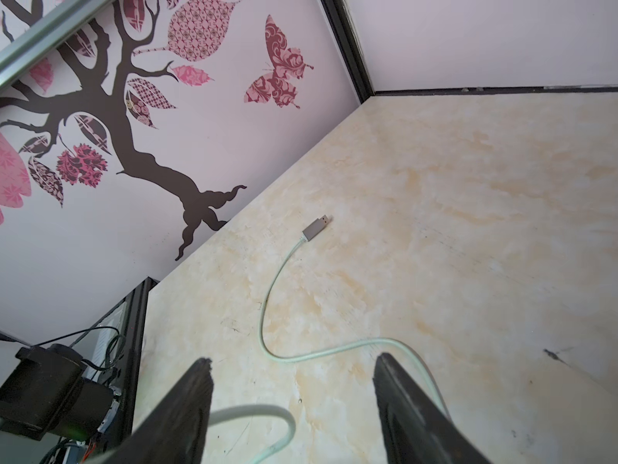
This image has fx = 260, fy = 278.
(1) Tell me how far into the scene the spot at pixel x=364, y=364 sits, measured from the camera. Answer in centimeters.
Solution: I'd estimate 25.9 centimeters.
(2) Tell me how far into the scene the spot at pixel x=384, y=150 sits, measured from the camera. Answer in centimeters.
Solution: I'd estimate 47.1 centimeters.
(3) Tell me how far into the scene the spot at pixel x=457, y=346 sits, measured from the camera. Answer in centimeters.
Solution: I'd estimate 23.2 centimeters.
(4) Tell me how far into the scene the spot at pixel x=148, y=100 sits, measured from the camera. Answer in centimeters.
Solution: I'd estimate 50.8 centimeters.
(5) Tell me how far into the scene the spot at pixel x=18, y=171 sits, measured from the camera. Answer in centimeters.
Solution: I'd estimate 45.9 centimeters.
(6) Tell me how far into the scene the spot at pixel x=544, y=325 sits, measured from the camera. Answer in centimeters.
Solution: I'd estimate 21.4 centimeters.
